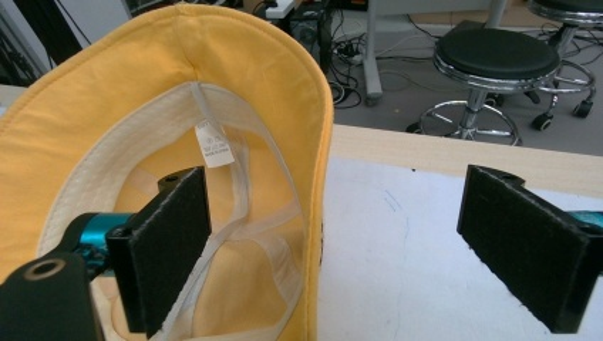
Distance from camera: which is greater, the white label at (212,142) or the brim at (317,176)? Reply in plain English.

Of the two, the white label at (212,142) and the brim at (317,176), the farther is the white label.

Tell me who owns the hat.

I can't tell from the photo.

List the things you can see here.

There is a yellow hat, a table with a white surface, black-topped stools, tangled cables and black gripper fingers.

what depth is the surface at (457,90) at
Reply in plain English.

The surface at (457,90) sits 156.6 centimetres from the camera.

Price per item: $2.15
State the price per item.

$2.15

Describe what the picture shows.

A yellow fabric hat stands with its inside facing the camera between two black gripper fingers at a table, with stools and cables on the floor behind.

